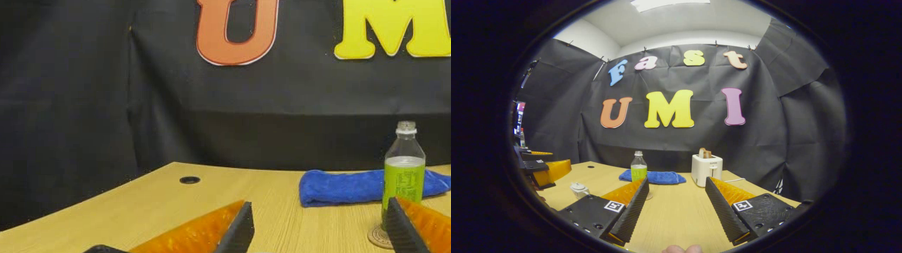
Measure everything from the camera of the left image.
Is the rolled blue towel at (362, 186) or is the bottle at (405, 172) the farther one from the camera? rolled blue towel
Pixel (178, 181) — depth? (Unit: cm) 71.5
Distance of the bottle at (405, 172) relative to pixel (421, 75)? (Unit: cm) 42.9
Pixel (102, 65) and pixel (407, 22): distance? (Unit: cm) 96.4
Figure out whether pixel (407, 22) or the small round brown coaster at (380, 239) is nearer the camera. small round brown coaster at (380, 239)
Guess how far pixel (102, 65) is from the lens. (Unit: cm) 88.0
